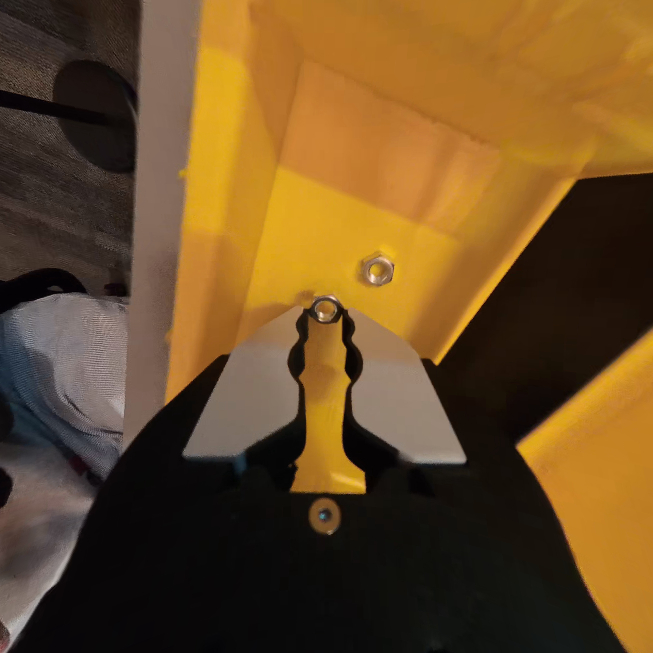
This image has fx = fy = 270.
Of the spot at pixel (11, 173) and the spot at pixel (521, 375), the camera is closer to the spot at pixel (521, 375).
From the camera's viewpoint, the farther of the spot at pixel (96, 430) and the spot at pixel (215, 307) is the spot at pixel (96, 430).
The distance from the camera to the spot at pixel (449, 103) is 104 mm.
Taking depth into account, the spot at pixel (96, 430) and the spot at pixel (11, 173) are 1008 mm apart.
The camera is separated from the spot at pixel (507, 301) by 136 mm.
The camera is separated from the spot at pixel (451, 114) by 111 mm.
